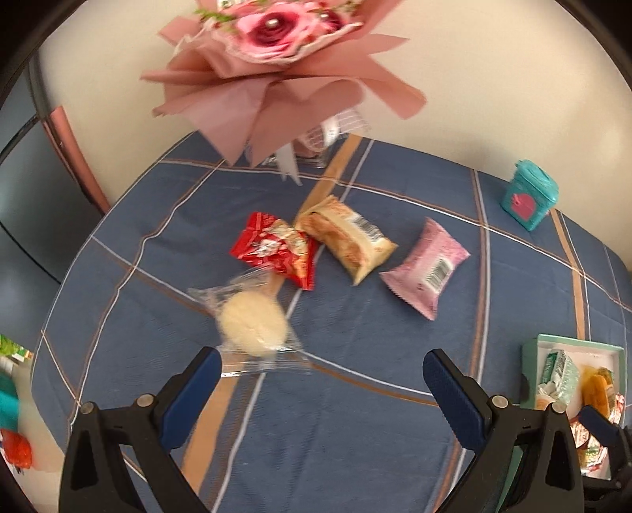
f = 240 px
- pixel column 255, row 113 ↔ the plaid cloth near column 356, row 454 distance: 34.1 cm
- pixel of the red packet: column 277, row 248
- depth to the beige packet near column 348, row 236: 22.6 cm
- true distance the pink packet near column 427, row 268 to pixel column 173, row 248: 29.8 cm
- pixel column 433, row 99 z distance from camera: 28.6 cm
- pixel column 435, row 148 depth value: 35.8 cm
